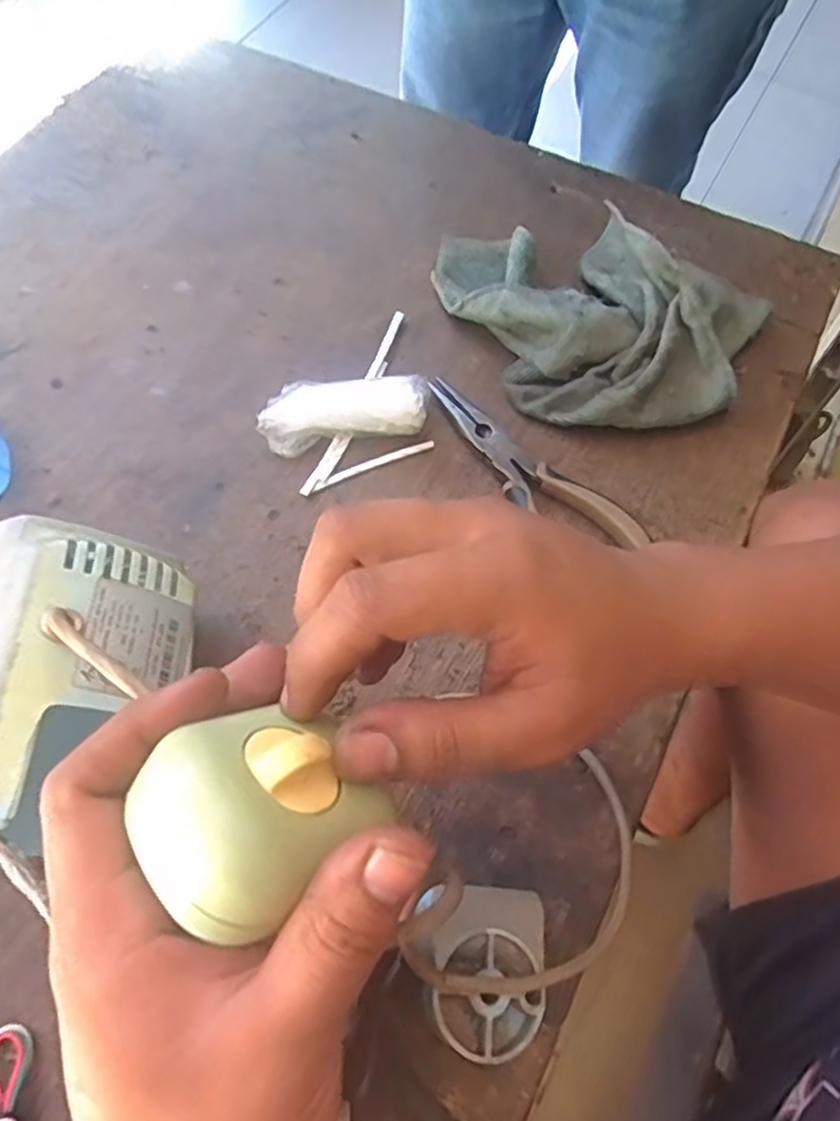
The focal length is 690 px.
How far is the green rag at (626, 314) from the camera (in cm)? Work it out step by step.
Edge pixels: (439, 301), (769, 303)
Real span ≈ 22.5 cm
Apparent span = √((769 − 439)² + (303 − 301)²) = 330 px
Depth = focal length × real span / apparent span = 690 × 22.5 / 330 = 47.0 cm
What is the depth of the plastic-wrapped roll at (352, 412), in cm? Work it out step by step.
Edge pixels: (256, 427), (426, 396)
Real span ≈ 11.0 cm
Apparent span = √((426 − 256)² + (427 − 396)²) = 173 px
Depth = focal length × real span / apparent span = 690 × 11.0 / 173 = 43.9 cm
